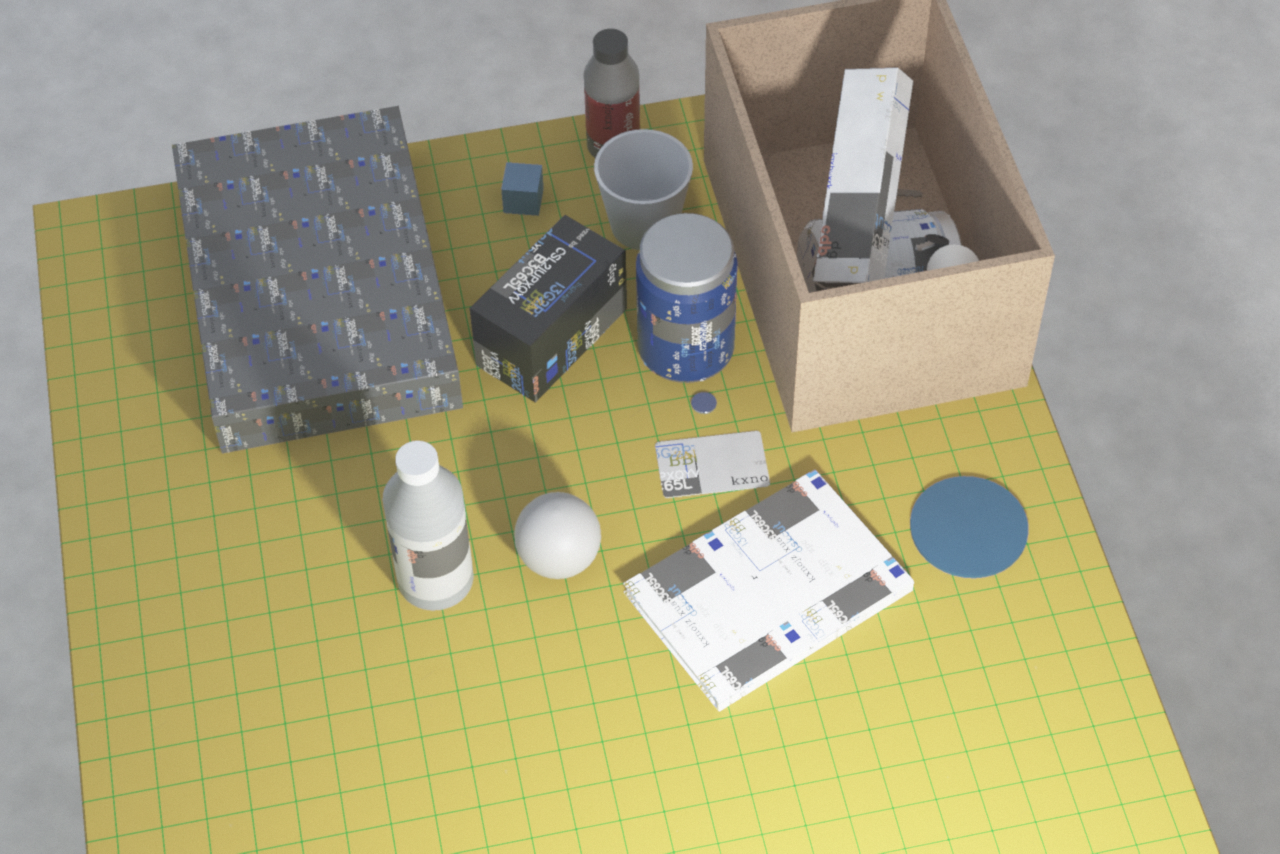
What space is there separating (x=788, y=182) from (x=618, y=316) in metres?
0.208

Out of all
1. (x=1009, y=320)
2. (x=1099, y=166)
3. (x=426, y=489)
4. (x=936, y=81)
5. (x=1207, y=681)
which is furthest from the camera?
(x=1099, y=166)

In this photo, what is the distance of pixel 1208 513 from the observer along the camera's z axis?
267.8 cm

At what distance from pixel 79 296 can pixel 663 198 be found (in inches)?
19.83

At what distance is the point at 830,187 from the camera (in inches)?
72.87

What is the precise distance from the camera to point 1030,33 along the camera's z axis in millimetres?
3114

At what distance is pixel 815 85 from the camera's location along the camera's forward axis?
2.011 meters

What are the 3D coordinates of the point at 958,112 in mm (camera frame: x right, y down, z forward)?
(264, -261, 1942)

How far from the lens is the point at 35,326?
9.353 feet

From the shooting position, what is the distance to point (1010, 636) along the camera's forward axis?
5.876ft

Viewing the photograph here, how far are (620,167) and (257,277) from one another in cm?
32.3

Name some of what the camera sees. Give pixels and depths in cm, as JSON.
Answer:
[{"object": "book", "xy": [767, 589], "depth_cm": 180.1}, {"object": "bottle", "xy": [610, 90], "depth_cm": 199.5}]

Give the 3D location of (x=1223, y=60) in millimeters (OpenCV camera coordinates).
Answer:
(767, -482, 3082)

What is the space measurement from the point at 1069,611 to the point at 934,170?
44.8cm

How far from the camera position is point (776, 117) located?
203.3 centimetres

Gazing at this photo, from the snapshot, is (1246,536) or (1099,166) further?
(1099,166)

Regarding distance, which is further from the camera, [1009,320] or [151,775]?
[1009,320]

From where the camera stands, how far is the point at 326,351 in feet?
6.196
